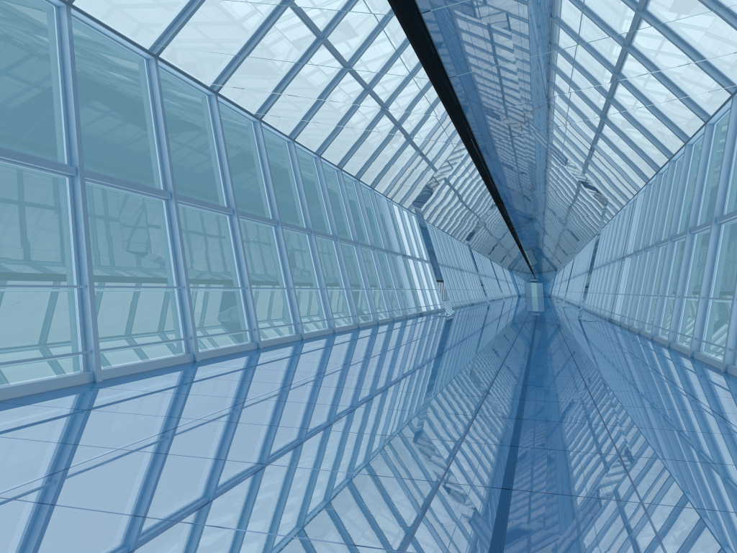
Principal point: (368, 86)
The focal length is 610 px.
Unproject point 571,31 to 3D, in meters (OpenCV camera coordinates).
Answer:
(2.35, -0.64, 7.04)

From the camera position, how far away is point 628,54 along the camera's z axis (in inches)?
320

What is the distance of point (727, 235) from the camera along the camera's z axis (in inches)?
853

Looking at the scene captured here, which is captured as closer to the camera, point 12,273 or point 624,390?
point 624,390

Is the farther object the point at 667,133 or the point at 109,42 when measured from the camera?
the point at 109,42

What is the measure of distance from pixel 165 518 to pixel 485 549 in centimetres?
140

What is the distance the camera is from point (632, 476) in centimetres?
348

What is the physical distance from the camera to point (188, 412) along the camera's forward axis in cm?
492

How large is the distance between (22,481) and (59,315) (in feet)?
147

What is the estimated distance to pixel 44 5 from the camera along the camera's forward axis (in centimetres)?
5151

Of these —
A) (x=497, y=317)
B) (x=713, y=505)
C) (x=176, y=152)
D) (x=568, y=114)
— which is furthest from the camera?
(x=176, y=152)

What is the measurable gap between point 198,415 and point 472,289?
38.8 m

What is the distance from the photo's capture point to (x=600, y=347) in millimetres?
11531

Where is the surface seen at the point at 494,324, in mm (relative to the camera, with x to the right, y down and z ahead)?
(3816, 7182, 18408)

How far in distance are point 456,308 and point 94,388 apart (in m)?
28.9

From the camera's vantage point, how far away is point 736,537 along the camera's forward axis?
264 cm

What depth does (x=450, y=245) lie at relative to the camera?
134ft

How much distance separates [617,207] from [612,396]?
704 inches

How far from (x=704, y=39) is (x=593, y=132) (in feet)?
13.9

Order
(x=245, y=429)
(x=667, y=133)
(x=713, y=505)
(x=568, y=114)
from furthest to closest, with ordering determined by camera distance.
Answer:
(x=667, y=133), (x=568, y=114), (x=245, y=429), (x=713, y=505)

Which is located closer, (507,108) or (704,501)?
(704,501)

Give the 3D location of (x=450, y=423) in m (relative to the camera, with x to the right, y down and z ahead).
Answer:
(0.63, 2.62, 4.73)

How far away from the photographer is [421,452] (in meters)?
3.88
